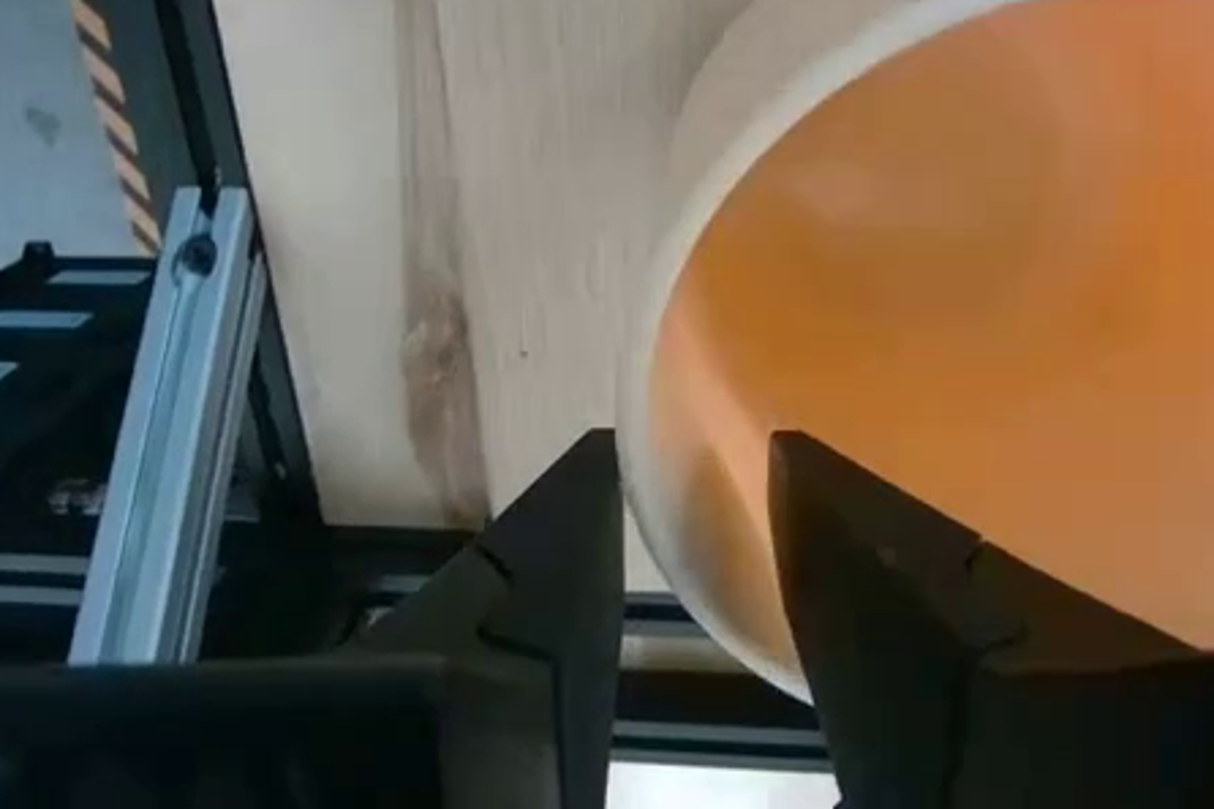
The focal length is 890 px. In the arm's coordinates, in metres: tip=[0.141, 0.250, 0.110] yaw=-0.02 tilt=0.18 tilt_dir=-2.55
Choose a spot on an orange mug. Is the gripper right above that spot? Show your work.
Orange mug: pixel (918, 314)
Spot straight below the gripper: (752, 178)
Offset right in the image ≈ 0.035 m
Offset up in the image ≈ -0.013 m
Image right, in the arm's axes = (cos(yaw), sin(yaw)) = (cos(-0.02), sin(-0.02)) = (1.000, -0.020)
Image up, in the arm's axes = (-sin(yaw), cos(yaw)) = (0.020, 1.000)
Move = offset right × image right + offset up × image up = 0.035 × (1.000, -0.020) + (-0.013) × (0.020, 1.000) = (0.035, -0.014) m
Goal = tip + move = (0.141, 0.250) + (0.035, -0.014) = (0.176, 0.236) m
Distance to move = √(0.035² + (-0.014)²) = 0.038 m
Lined up (within 0.02 m)? 0.038 ≥ 0.02, so no
